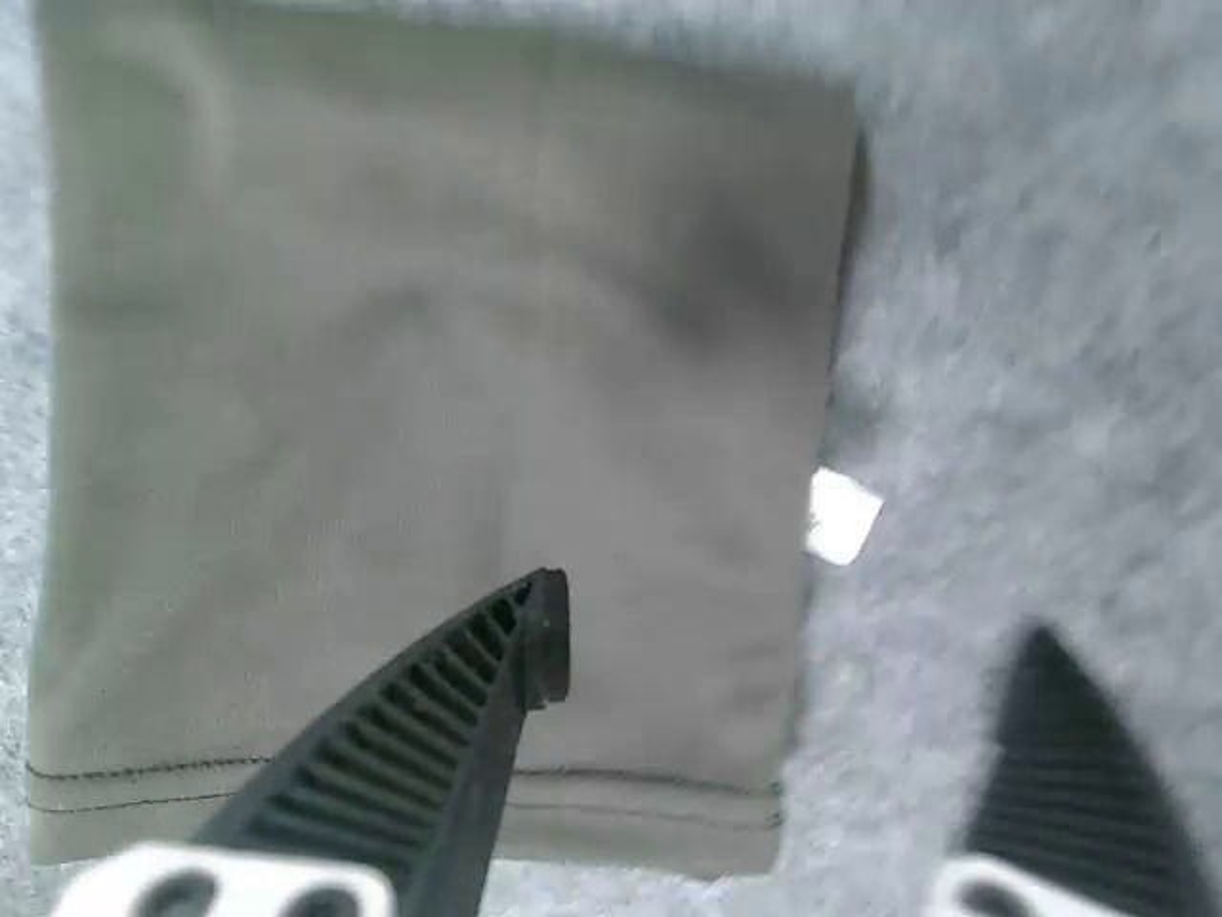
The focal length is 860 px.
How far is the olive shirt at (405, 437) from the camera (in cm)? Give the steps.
Actual size ≈ 17.3 cm
Opposite edges: (52, 429), (819, 447)
Apparent size = √((819 - 52)² + (447 - 429)²) = 767 px
Distance from the camera = focal length · actual size / apparent size = 860 · 17.3 / 767 = 19.4 cm
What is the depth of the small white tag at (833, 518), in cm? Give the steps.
Actual size ≈ 1.8 cm
Opposite edges: (815, 555), (853, 480)
Apparent size = √((853 - 815)² + (555 - 480)²) = 84 px
Distance from the camera = focal length · actual size / apparent size = 860 · 1.8 / 84 = 18.4 cm
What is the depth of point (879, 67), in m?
0.163
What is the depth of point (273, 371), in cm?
19.0
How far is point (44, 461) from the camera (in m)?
0.200
